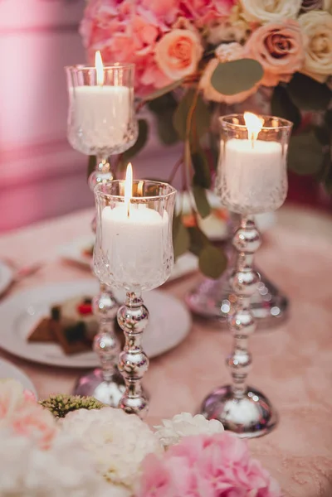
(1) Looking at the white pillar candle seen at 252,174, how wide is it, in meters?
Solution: 0.063 m.
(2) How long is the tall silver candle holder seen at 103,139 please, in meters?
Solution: 0.358 m.
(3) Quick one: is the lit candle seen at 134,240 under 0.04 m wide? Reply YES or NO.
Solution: NO.
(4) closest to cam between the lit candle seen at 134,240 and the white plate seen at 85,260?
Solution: The lit candle.
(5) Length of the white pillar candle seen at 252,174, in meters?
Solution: 0.093 m.
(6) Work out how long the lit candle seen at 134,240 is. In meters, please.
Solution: 0.106 m.
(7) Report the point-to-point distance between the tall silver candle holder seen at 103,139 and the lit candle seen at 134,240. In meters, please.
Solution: 0.186 m.
